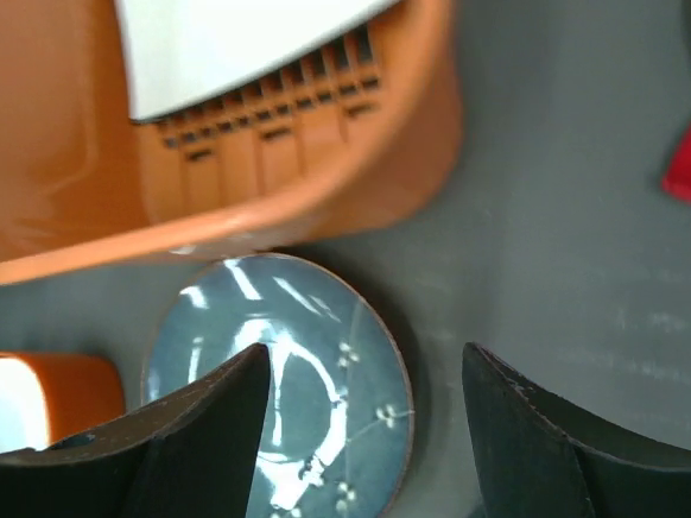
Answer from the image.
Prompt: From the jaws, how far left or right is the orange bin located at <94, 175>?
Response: Looks like 19.9 centimetres left.

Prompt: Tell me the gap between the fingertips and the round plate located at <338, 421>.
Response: 18.3 centimetres, roughly.

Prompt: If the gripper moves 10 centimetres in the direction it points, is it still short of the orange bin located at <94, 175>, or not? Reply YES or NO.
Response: YES

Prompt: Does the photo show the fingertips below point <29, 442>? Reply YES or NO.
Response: NO.

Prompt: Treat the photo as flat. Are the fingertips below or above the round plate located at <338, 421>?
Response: In the photo, the fingertips are above the round plate located at <338, 421>.

